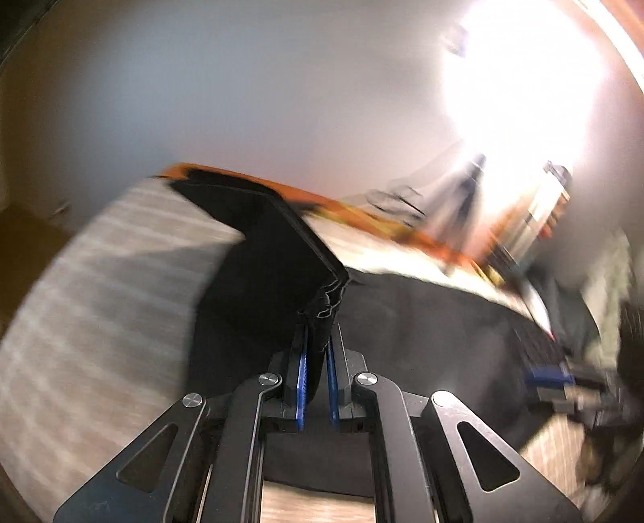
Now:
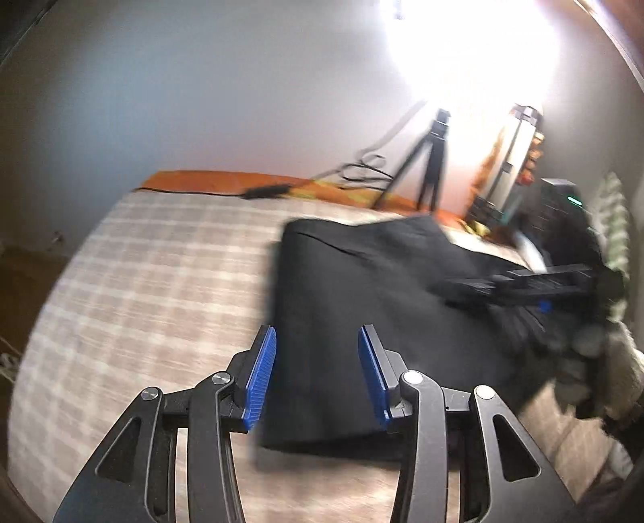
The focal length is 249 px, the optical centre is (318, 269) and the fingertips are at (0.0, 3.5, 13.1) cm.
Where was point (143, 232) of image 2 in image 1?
[160, 225]
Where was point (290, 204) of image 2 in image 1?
[315, 224]
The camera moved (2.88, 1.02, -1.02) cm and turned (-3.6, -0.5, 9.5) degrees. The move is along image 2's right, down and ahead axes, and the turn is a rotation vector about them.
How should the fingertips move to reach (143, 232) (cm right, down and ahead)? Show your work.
Match in image 1: (160, 225)
Lens distortion: too large to triangulate
Estimated depth ≈ 24.0 cm
Right of the camera ≈ -20.7 cm
Down from the camera ≈ -4.3 cm
Offset = (right, down, depth) - fingertips = (-20.7, -4.3, 24.0) - (0.0, 3.5, 13.1) = (-20.7, -7.8, 10.9) cm
Between the fingers? no
